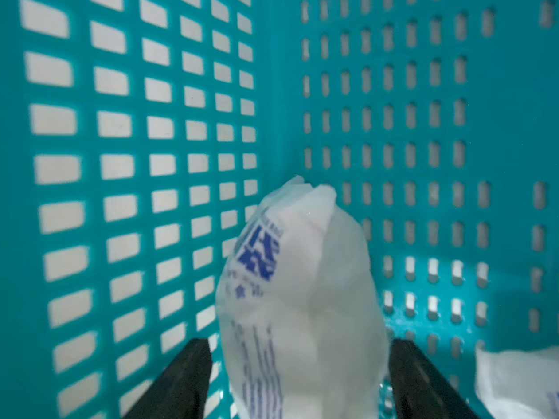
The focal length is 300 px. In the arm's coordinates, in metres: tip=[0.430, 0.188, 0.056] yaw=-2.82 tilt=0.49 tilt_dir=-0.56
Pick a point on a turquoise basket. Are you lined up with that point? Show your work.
Turquoise basket: pixel (476, 72)
Spot straight below the gripper: (297, 356)
Gap right in the image ≈ 0.055 m
Gap up in the image ≈ 0.090 m
Image right, in the arm's axes = (cos(yaw), sin(yaw)) = (cos(-2.82), sin(-2.82)) = (-0.949, -0.316)
Image up, in the arm's axes = (-sin(yaw), cos(yaw)) = (0.316, -0.949)
Move = gap right · image right + gap up · image up = 0.055 · (-0.949, -0.316) + 0.090 · (0.316, -0.949) = (-0.024, -0.103) m
Target = tip + move = (0.430, 0.188) + (-0.024, -0.103) = (0.406, 0.085) m
Distance to move = √((-0.024)² + (-0.103)²) = 0.106 m
Lined up (within 0.02 m)? 0.106 ≥ 0.02, so no
